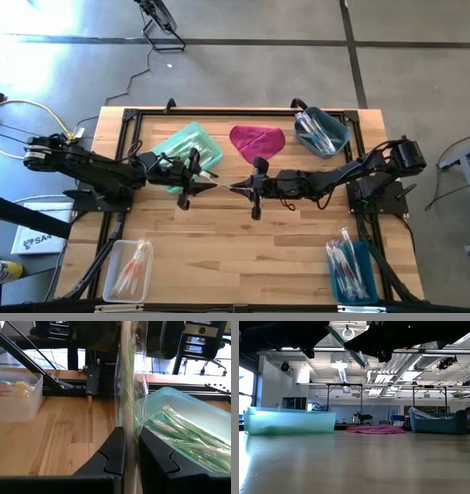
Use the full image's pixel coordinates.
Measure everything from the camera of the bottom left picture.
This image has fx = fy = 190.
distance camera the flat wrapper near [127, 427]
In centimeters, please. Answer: Depth: 9.8 cm.
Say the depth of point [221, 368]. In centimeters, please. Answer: Point [221, 368] sits about 335.1 cm away.
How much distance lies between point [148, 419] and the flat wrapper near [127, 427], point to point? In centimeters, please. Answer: About 36.5 cm, straight-line.
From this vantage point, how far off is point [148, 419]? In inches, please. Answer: I'd estimate 17.9 in.
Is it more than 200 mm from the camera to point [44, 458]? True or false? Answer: true
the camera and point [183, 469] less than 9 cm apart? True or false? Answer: true
